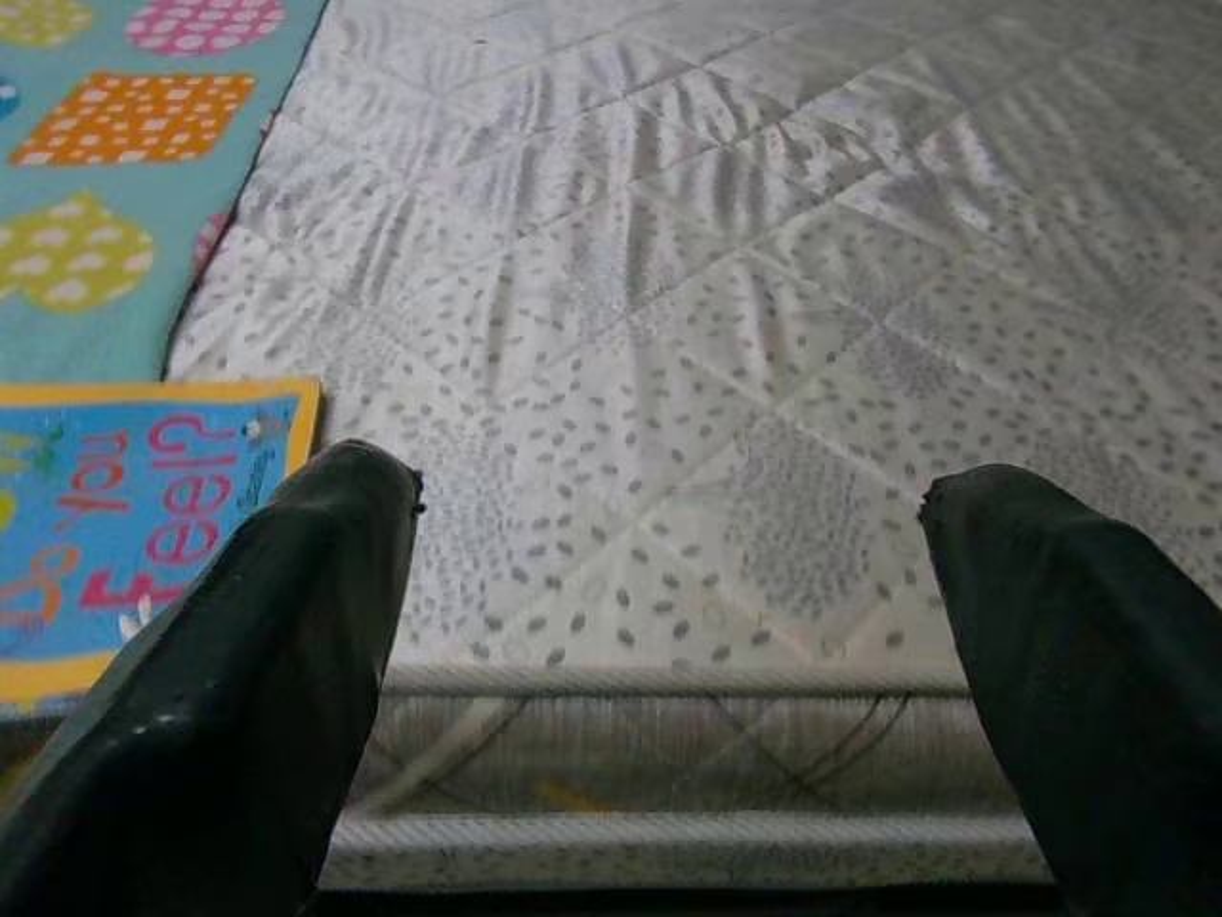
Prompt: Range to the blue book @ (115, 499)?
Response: ~33.0 cm

